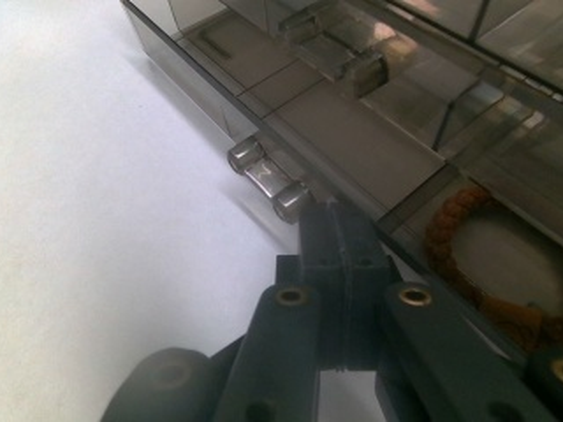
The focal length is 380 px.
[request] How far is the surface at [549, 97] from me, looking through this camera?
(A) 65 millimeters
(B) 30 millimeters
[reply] A
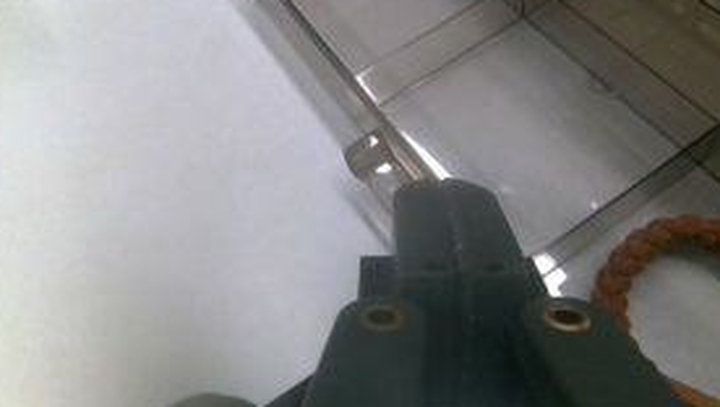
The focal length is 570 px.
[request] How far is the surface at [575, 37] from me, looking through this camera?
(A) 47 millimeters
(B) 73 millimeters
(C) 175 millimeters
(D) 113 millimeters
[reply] C
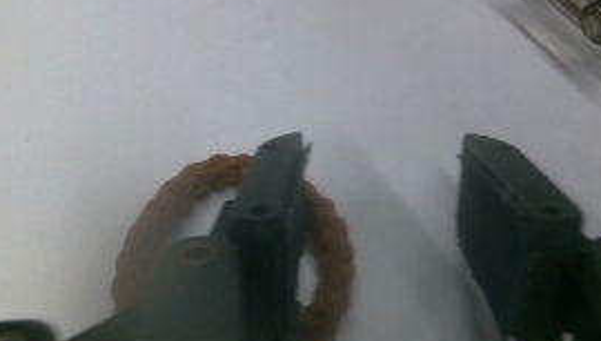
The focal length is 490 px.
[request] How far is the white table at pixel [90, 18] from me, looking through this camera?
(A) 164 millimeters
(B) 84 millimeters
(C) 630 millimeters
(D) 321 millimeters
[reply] A
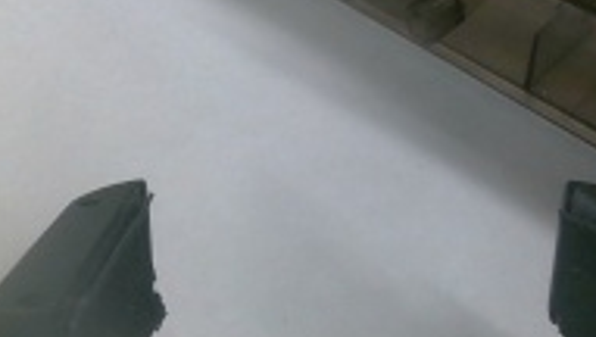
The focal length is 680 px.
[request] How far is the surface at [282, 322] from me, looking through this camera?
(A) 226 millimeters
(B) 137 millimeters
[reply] B
